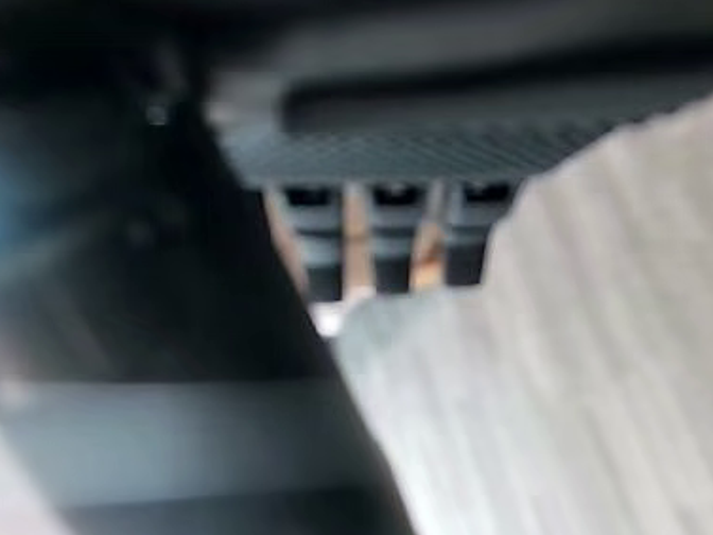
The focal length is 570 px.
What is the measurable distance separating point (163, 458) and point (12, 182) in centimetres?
3.4

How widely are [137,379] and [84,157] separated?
0.03m

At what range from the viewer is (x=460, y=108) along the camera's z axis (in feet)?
0.23

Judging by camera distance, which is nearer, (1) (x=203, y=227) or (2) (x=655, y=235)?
(1) (x=203, y=227)

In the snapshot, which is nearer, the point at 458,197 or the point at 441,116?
the point at 441,116

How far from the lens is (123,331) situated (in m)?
0.07

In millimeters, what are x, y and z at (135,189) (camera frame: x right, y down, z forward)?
(-24, -8, 66)

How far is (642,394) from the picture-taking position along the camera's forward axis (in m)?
1.00

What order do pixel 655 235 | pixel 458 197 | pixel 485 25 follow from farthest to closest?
pixel 655 235, pixel 458 197, pixel 485 25

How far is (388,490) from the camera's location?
7.8 centimetres

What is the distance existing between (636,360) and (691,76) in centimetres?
106.0

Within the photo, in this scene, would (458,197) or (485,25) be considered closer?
(485,25)

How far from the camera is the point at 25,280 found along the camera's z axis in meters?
0.06

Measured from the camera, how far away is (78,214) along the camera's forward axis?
0.07 meters

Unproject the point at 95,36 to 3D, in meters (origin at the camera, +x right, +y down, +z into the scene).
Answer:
(-0.026, -0.023, 0.059)

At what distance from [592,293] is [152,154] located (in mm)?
1129

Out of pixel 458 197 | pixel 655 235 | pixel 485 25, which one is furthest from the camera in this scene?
pixel 655 235

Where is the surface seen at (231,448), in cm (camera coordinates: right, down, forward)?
(-1.5, 2.2, 6.9)

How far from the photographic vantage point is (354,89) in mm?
66

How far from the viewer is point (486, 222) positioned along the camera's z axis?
0.387ft

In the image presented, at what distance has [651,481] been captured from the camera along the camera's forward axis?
3.331 feet

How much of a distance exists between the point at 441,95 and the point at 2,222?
5.0 cm
